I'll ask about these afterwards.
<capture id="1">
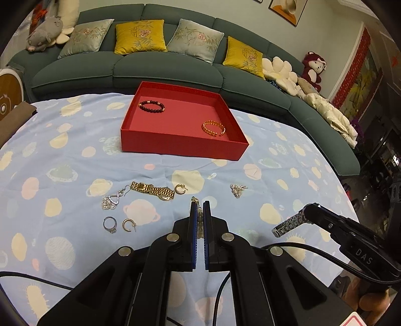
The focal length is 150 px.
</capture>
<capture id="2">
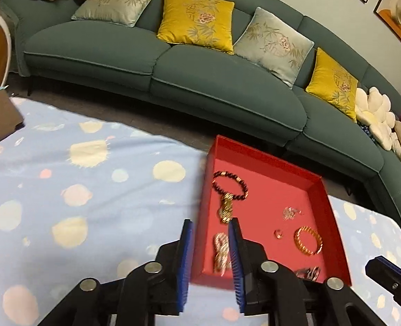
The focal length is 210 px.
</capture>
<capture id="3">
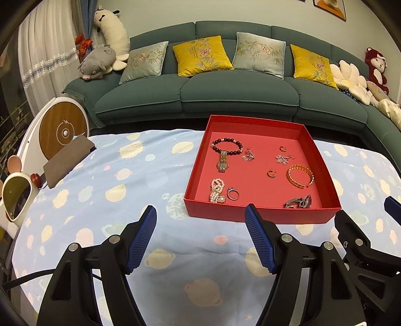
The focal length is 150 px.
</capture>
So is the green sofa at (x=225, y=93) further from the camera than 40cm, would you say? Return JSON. {"value": true}
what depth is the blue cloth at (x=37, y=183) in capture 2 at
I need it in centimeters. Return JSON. {"value_cm": 23.7}
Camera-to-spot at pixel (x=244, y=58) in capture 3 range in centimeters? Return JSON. {"value_cm": 94.1}
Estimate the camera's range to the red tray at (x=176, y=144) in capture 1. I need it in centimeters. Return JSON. {"value_cm": 26.7}
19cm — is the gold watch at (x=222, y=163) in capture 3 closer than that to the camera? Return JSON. {"value": false}
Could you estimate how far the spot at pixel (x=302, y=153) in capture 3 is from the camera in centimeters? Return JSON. {"value_cm": 31.1}
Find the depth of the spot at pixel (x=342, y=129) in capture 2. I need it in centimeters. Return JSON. {"value_cm": 95.8}
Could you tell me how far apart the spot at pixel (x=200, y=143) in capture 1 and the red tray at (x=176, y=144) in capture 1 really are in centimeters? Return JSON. {"value_cm": 4.4}
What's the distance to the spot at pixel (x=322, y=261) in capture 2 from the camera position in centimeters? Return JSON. {"value_cm": 30.2}
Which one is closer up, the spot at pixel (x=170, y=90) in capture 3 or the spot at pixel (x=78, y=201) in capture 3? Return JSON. {"value": "spot at pixel (x=78, y=201) in capture 3"}
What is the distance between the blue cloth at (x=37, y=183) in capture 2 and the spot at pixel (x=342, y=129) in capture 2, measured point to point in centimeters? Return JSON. {"value_cm": 123.4}
